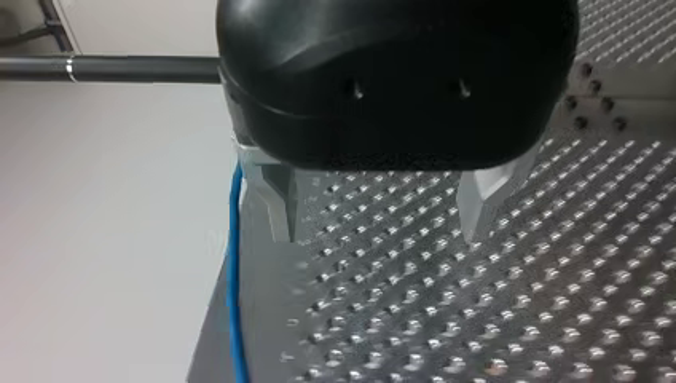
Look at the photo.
Q1. Give the 3D distance separating pixel [198, 35] and pixel [348, 264]. I need it in inches. Tell me briefly.
A1. ~64 in

Q2. Give the 3D distance separating pixel [155, 163] and pixel [88, 343]. I need it in inches. Tell me briefly.
A2. ~7 in

Q3. Give the 3D distance separating pixel [35, 283] and pixel [365, 230]. I need it in inches. Tell me briefly.
A3. ~9 in

Q4. Do you think pixel [348, 264] or pixel [198, 35] is closer to the camera? Tell me briefly.
A4. Pixel [348, 264] is nearer the lens.

Q5. Which is farther away in this picture, pixel [88, 343] or pixel [370, 176]? Tell me briefly.
A5. Pixel [370, 176] is farther.

Q6. Is pixel [365, 230] nearer than 20 in to the camera or not? Yes or no?
A6. Yes.

Q7. what depth is pixel [155, 163] at
I need it in inches. Tell me briefly.
A7. I'd say 16 in.

Q8. Please report the distance between the lens and pixel [35, 283]. I need it in inches. Tell me briefly.
A8. Depth: 13 in.

